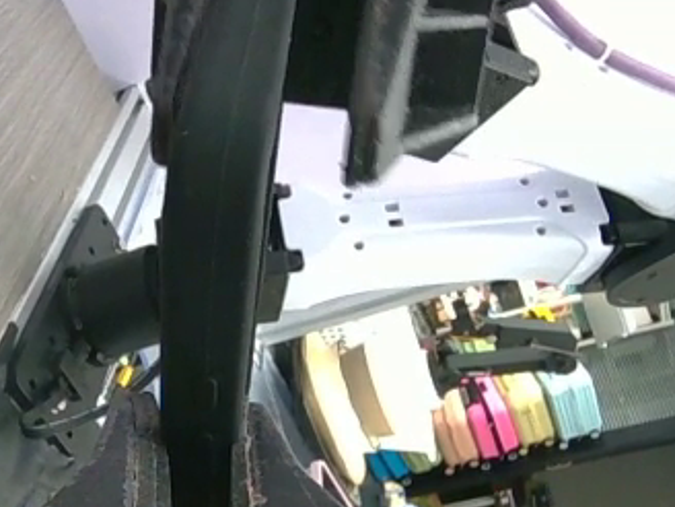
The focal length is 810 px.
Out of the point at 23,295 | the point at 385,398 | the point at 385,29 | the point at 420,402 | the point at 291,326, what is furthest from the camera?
the point at 420,402

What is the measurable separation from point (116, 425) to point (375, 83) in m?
0.068

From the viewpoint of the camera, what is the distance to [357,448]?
925mm

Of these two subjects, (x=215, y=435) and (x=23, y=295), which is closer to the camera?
(x=215, y=435)

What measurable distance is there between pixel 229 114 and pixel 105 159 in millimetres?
572

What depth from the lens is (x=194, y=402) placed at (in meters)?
0.105

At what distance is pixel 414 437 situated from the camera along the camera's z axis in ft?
3.512

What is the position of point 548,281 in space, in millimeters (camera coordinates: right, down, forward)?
(125, 18, 511)

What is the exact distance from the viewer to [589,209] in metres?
0.491

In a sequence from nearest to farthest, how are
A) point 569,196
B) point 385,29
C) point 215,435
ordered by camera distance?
point 215,435 → point 385,29 → point 569,196

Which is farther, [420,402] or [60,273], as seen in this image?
[420,402]

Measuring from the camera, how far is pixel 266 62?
0.326ft

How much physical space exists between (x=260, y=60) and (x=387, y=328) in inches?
40.42

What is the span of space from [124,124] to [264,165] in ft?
2.087

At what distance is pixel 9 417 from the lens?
1.340 ft

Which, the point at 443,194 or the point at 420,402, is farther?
the point at 420,402

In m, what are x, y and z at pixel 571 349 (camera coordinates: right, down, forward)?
(0.424, 0.179, 1.555)

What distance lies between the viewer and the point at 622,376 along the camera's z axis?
4.571m

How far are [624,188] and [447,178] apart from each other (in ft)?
0.315

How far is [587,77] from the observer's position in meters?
0.375

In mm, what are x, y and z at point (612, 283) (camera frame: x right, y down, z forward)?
(161, 19, 508)

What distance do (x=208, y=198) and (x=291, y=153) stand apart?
2.257ft

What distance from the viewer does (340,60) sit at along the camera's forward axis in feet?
0.678
